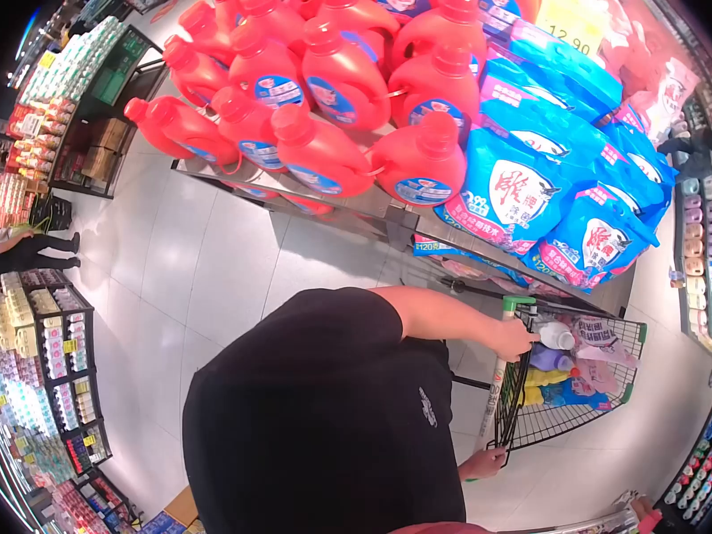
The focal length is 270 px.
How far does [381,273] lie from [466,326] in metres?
1.047

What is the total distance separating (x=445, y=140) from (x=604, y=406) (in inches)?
45.62

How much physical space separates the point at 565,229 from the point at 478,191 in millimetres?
225

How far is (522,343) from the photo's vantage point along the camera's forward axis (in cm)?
49.6

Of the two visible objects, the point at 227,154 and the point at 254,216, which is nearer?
the point at 227,154

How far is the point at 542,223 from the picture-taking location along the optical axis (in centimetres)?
48.3

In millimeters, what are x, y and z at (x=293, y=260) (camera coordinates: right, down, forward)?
(-367, -43, 1573)

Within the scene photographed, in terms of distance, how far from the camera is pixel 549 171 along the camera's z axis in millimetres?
402

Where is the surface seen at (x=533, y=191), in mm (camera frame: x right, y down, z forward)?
(358, -159, 457)

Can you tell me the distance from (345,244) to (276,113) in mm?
1142

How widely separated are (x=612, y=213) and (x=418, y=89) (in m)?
0.456

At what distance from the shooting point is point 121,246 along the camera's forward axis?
1.640 metres

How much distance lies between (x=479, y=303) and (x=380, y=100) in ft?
4.163

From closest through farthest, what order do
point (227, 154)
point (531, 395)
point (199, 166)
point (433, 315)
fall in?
point (433, 315)
point (227, 154)
point (199, 166)
point (531, 395)

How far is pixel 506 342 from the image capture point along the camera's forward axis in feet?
1.559

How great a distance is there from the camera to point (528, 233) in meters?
0.508

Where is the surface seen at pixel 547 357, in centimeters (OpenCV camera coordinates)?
(69.0, 31.5, 76.5)

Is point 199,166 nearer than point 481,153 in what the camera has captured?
No

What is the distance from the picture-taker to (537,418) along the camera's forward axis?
744 millimetres

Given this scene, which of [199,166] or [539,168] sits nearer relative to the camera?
[539,168]

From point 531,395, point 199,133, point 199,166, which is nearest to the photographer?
point 199,133

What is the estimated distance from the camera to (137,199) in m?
1.558

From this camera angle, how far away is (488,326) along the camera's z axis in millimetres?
451
